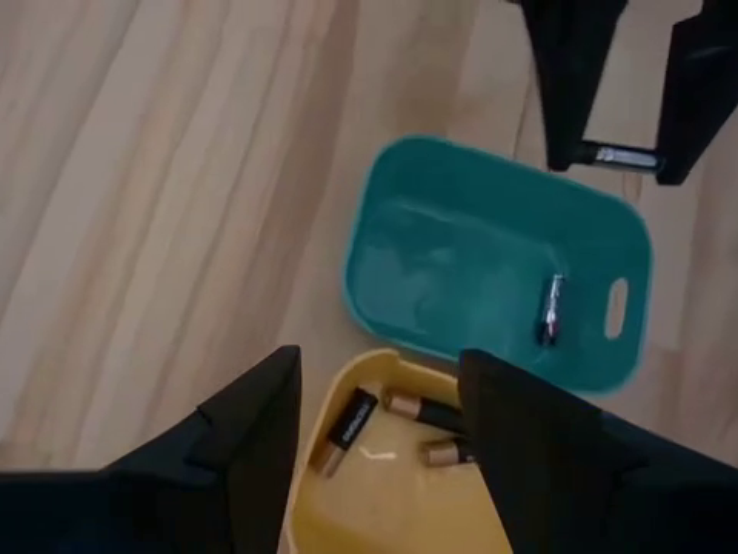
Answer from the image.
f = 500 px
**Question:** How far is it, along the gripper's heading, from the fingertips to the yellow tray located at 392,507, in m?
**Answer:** 0.112

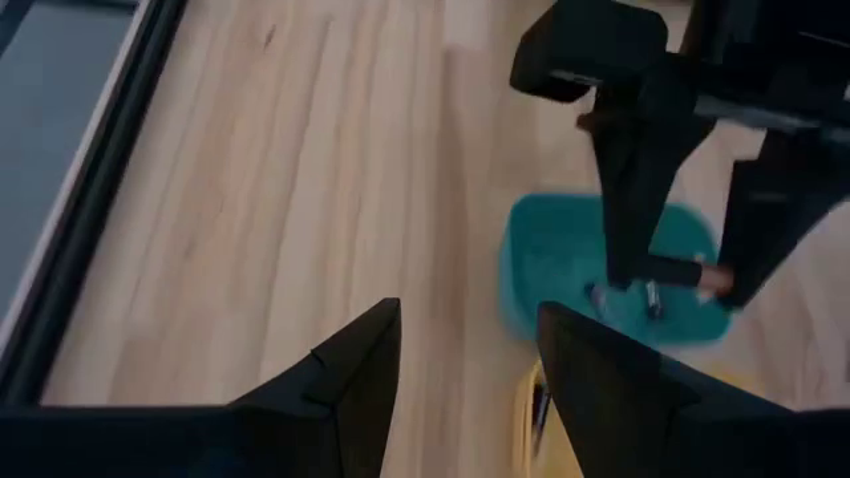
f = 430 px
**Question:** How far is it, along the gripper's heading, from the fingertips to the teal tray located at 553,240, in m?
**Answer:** 0.238

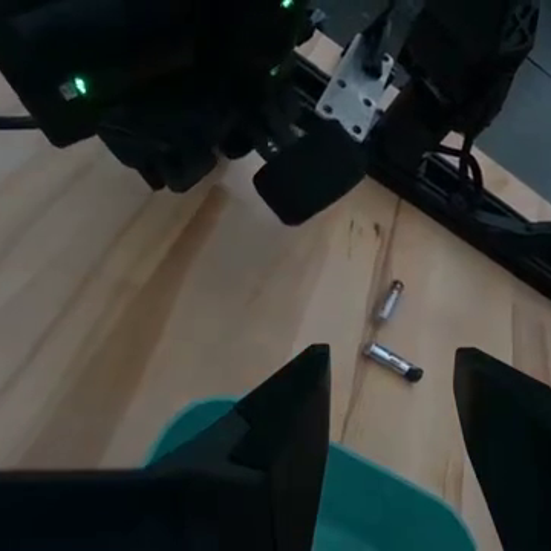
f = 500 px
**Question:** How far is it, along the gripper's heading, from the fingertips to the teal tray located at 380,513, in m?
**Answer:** 0.095

